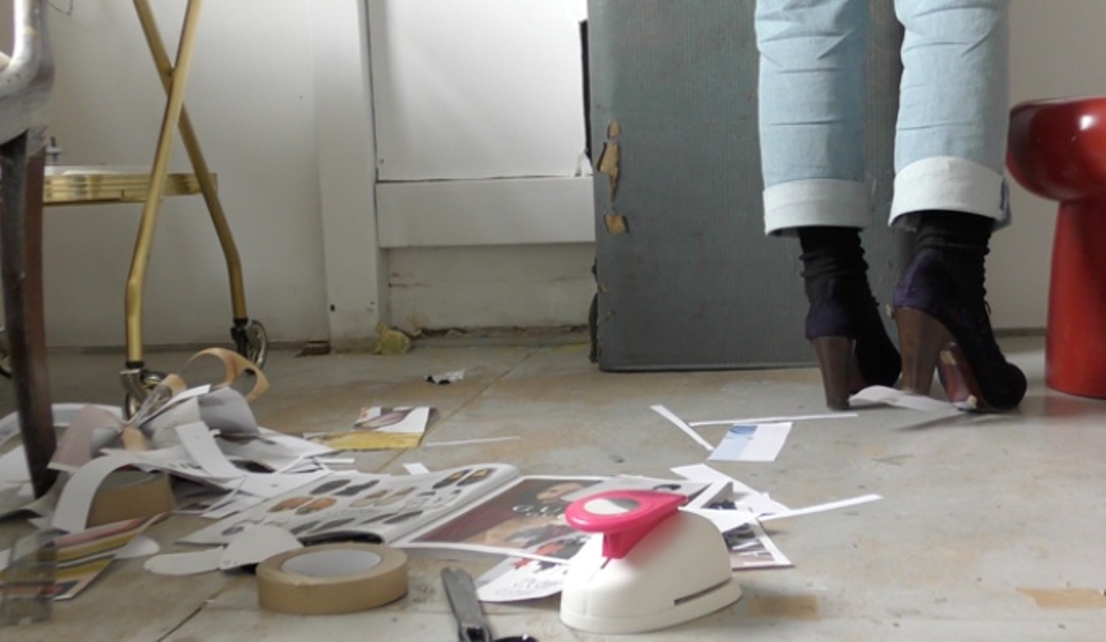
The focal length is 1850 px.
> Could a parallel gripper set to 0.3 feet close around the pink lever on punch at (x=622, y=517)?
Yes.
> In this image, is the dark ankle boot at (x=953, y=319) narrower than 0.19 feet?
No.
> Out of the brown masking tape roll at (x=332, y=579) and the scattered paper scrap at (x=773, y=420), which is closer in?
The brown masking tape roll.
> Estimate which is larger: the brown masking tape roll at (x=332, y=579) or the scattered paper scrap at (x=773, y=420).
The scattered paper scrap.
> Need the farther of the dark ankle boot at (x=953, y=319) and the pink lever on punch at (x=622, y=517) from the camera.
The dark ankle boot.
